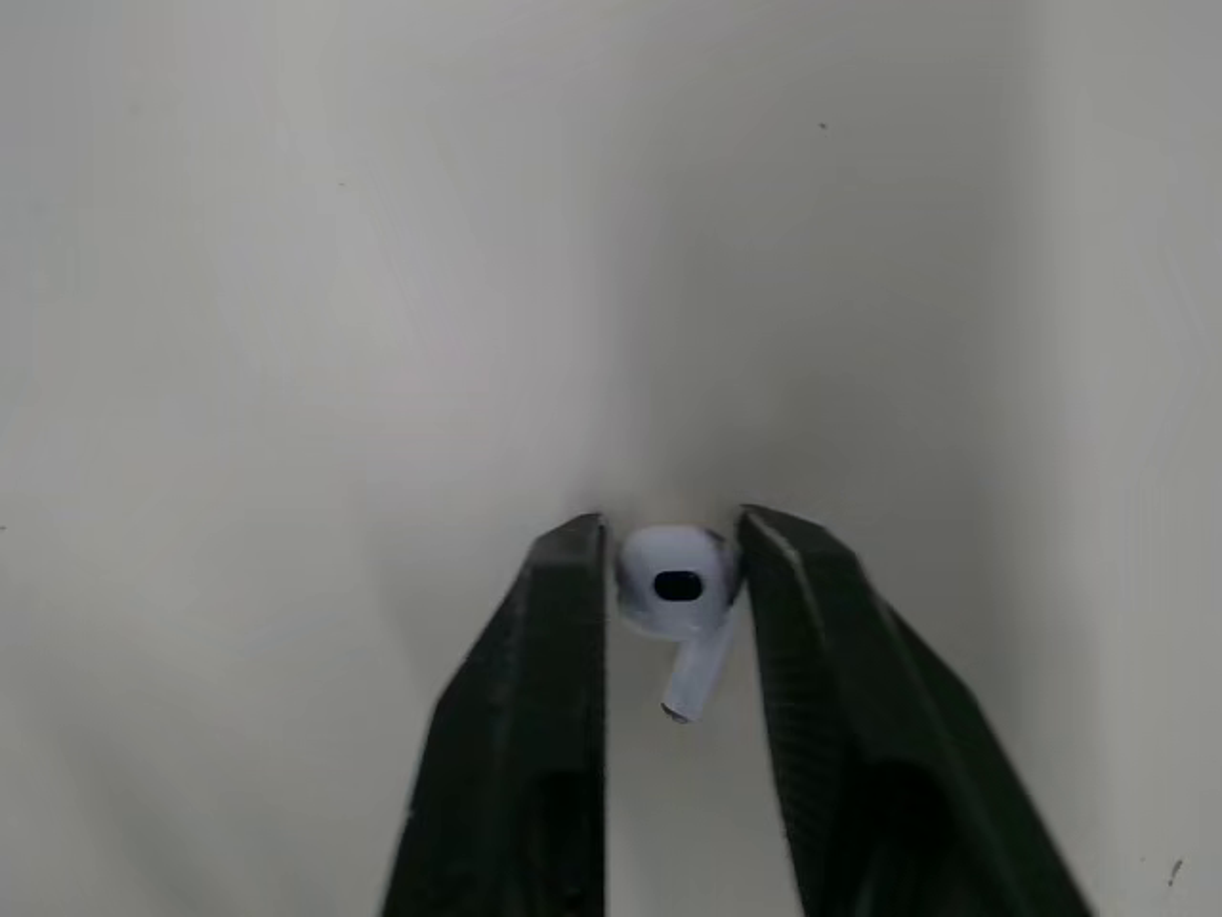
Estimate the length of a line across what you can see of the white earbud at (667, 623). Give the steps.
True size ≈ 1.4 cm
Endpoints: (629, 623), (734, 623)
Size in pixels = 734 - 629 = 105 px
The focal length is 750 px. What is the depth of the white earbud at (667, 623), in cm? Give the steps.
Distance from the camera = focal length * true size / size in pixels = 750 * 1.4 / 105 = 10.0 cm
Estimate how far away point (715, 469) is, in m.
0.102
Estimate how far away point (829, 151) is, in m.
0.086
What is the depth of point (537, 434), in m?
0.101
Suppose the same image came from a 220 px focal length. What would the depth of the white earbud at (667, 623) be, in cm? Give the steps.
Distance from the camera = focal length * true size / size in pixels = 220 * 1.4 / 105 = 2.9 cm
